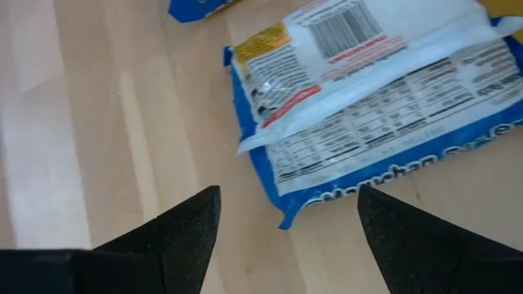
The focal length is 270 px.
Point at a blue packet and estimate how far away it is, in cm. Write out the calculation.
Pixel: (449, 107)
Opposite edges: (380, 89), (415, 169)
Size in pixels = √((415 - 380)² + (169 - 89)²) = 87 px
True size ≈ 4.0 cm
Distance = focal length · true size / size in pixels = 270 · 4.0 / 87 = 12.4 cm
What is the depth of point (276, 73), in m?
0.138
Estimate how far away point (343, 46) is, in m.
0.131
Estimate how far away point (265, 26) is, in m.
0.180
